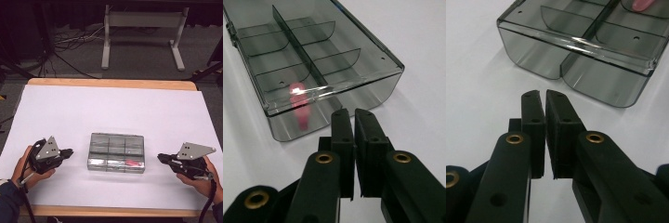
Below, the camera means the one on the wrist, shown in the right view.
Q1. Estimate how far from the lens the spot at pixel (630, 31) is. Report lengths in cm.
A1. 21.3

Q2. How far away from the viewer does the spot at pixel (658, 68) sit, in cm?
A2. 19.0

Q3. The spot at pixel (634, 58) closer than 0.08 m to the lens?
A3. No.

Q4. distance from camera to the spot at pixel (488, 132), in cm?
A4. 16.2

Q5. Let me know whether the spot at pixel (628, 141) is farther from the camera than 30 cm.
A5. No.

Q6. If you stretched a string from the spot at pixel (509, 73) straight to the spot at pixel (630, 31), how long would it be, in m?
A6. 0.128

